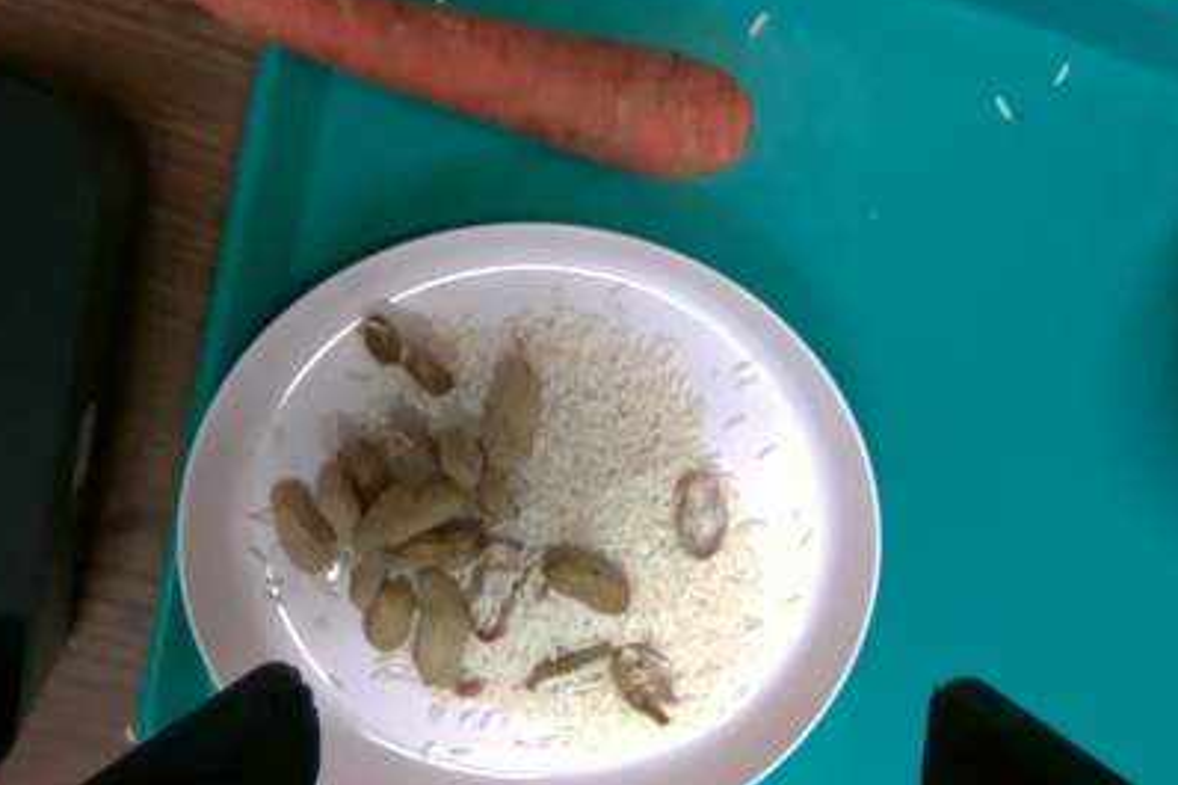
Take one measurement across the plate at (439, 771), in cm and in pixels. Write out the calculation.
True span: about 18.6 cm
Edges: (305, 297), (761, 779)
Apparent span = sqrt((761 - 305)^2 + (779 - 297)^2) = 664 px
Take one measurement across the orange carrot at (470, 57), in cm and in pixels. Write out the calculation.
True span: about 2.1 cm
Edges: (457, 110), (481, 15)
Apparent span = sqrt((481 - 457)^2 + (110 - 15)^2) = 98 px
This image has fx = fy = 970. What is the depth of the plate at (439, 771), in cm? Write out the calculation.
Depth = focal length * true span / apparent span = 970 * 18.6 / 664 = 27.2 cm
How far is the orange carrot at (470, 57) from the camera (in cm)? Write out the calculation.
Depth = focal length * true span / apparent span = 970 * 2.1 / 98 = 20.8 cm
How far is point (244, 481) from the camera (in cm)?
25.6
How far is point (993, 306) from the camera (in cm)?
26.5
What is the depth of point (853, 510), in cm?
26.3
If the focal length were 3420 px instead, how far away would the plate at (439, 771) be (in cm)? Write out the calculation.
Depth = focal length * true span / apparent span = 3420 * 18.6 / 664 = 95.8 cm
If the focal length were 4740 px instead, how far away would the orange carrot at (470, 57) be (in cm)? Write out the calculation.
Depth = focal length * true span / apparent span = 4740 * 2.1 / 98 = 101.6 cm
